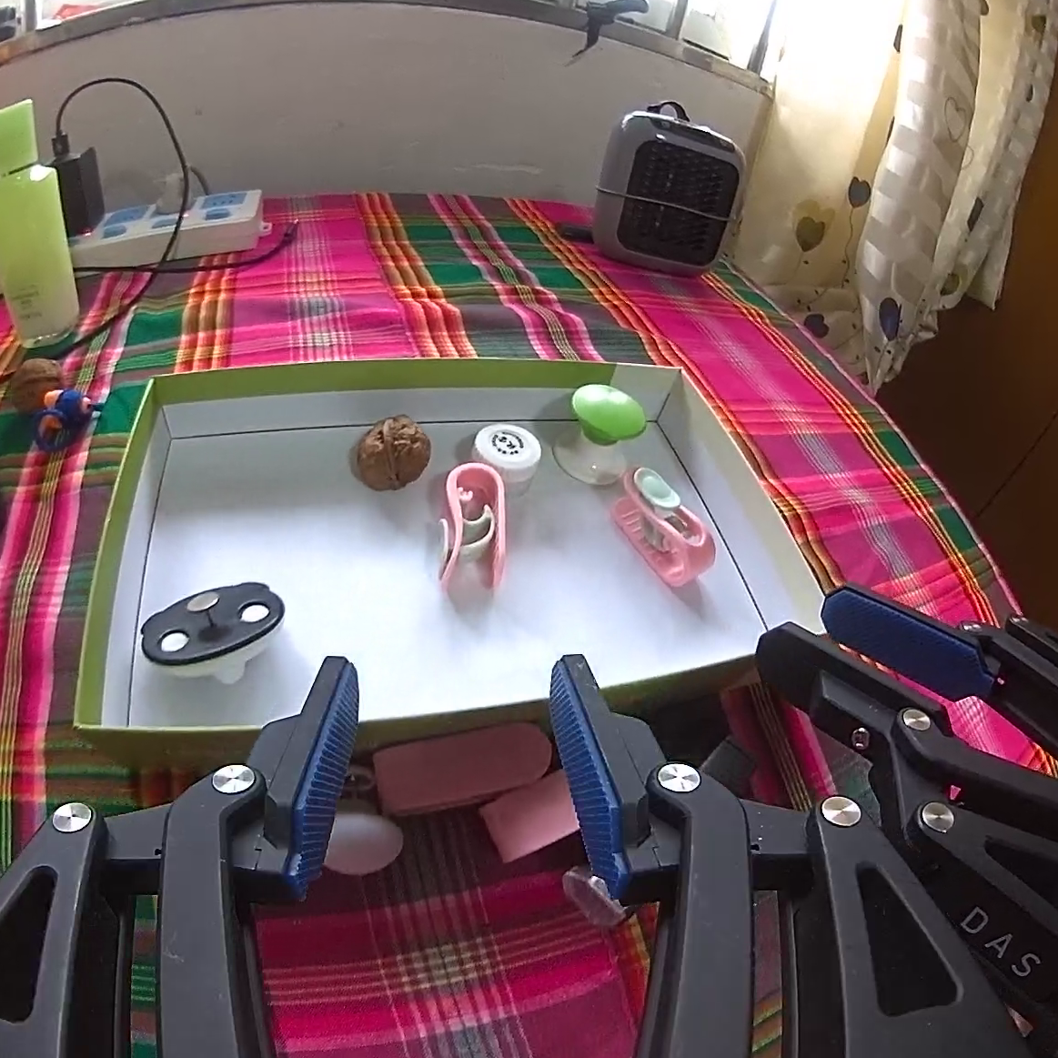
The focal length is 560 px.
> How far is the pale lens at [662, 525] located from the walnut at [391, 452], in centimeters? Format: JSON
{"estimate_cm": 10.5}
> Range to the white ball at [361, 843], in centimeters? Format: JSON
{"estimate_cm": 12.4}
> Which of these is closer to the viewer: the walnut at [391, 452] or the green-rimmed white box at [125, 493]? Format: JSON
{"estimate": "green-rimmed white box"}
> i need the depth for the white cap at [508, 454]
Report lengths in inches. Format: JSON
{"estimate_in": 8.5}
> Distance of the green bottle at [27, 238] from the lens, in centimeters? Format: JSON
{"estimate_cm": 21.4}
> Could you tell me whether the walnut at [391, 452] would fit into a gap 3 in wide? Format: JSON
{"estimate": true}
